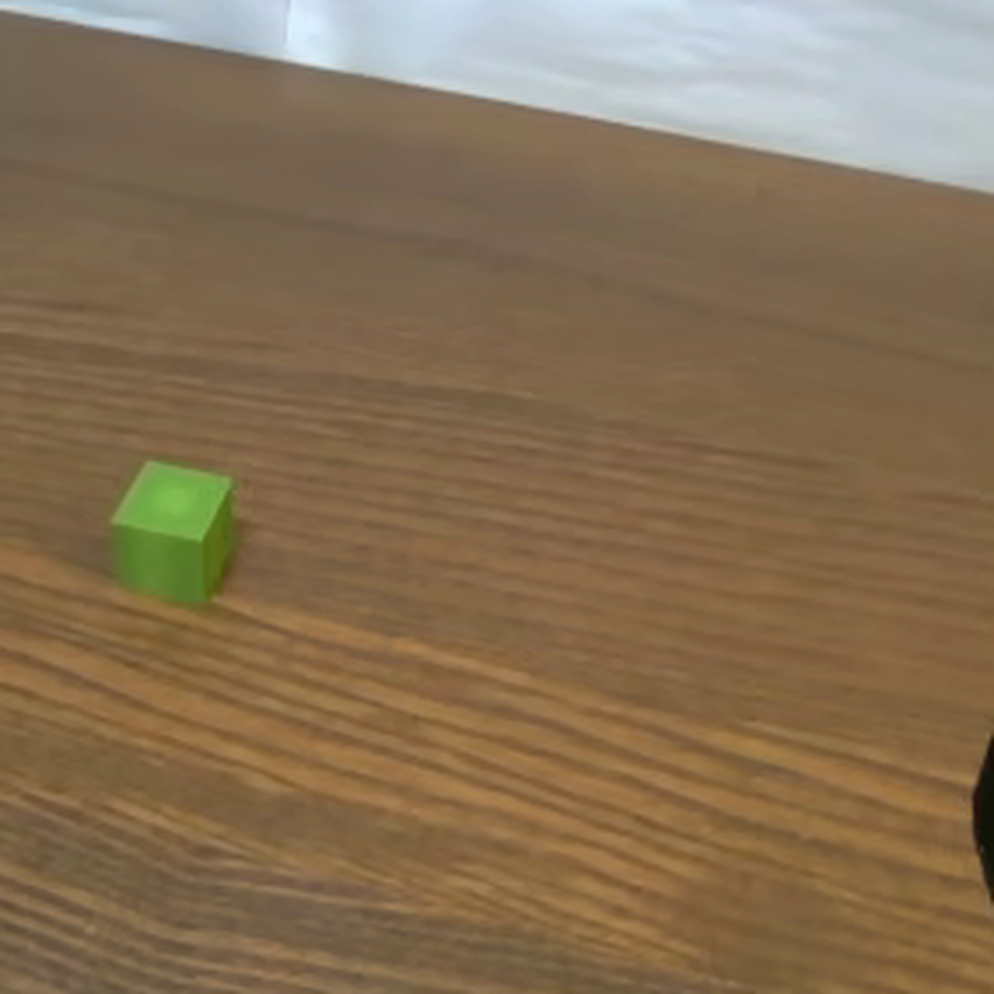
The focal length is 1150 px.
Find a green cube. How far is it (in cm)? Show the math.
Position in the image: (176, 516)
Edge pixels: (159, 592), (187, 469)
Size in the image = sqrt((187 - 159)^2 + (592 - 469)^2) = 126 px
True size ≈ 3.6 cm
Depth = focal length * true size / size in the image = 1150 * 3.6 / 126 = 32.9 cm
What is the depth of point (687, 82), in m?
0.606
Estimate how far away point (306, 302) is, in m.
0.457
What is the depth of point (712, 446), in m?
0.410
